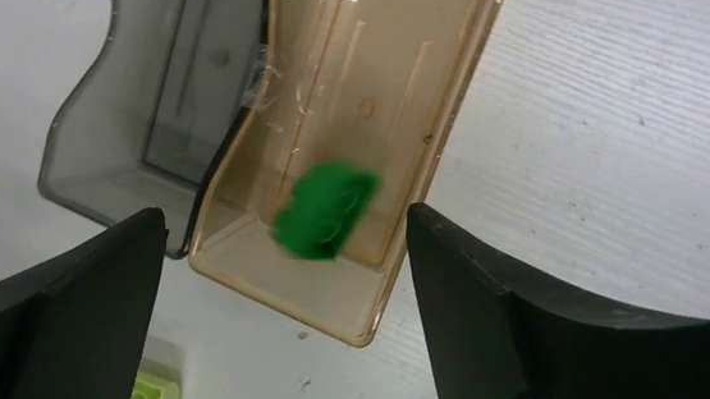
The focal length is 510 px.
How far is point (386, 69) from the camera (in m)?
0.236
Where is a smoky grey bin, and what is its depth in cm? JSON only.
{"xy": [149, 96], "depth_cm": 27.4}
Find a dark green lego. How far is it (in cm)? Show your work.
Position in the image: (326, 211)
Edge pixels: (291, 188), (355, 227)
Apparent size = √((355 - 291)² + (227 - 188)²) = 75 px
Real size ≈ 3.3 cm
Distance = focal length · real size / apparent size = 510 · 3.3 / 75 = 22.4 cm
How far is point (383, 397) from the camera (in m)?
0.256
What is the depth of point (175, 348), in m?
0.291
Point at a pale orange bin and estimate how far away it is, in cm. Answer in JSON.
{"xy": [454, 32], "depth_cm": 22.5}
